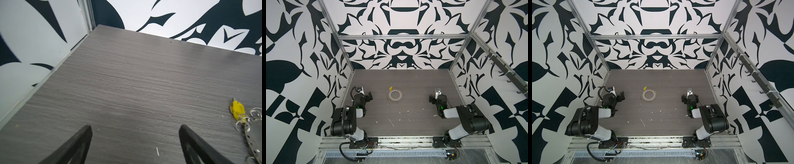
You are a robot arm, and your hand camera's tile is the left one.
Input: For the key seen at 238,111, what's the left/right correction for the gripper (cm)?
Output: 23.0 cm to the right
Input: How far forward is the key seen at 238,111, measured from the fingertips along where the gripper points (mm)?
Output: 85 mm
